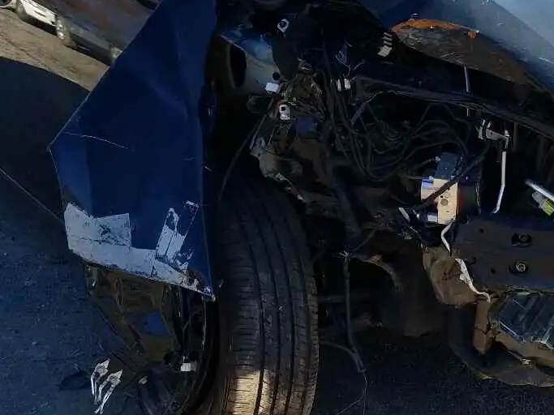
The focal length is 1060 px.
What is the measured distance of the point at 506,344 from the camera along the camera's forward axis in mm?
2438

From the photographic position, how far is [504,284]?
2254mm

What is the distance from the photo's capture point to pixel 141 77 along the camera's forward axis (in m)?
2.75

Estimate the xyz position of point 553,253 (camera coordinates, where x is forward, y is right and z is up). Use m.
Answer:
(2.23, 0.59, -0.10)

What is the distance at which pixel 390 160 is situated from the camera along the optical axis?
2.43 metres

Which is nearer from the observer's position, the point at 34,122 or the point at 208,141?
the point at 208,141

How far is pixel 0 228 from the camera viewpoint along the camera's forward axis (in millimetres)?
4616

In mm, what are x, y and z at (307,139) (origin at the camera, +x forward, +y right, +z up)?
(2564, 75, 166)

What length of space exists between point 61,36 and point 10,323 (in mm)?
1006

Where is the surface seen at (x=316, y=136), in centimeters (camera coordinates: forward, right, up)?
(254, 10, 17)

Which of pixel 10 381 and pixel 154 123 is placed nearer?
pixel 154 123

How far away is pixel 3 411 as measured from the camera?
3209mm

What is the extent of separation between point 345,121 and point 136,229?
59 centimetres

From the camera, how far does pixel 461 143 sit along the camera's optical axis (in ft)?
7.57

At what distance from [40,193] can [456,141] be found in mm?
1847

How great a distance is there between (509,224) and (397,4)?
0.56 meters

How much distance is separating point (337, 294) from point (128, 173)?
624 mm

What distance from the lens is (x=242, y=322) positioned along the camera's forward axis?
265cm

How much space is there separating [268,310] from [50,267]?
5.78 feet

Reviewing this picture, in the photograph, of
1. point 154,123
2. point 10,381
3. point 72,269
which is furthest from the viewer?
point 72,269

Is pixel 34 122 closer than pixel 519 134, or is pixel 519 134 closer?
pixel 519 134

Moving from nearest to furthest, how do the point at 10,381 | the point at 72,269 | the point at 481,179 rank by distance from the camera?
1. the point at 481,179
2. the point at 10,381
3. the point at 72,269

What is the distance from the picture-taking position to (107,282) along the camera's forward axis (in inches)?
116
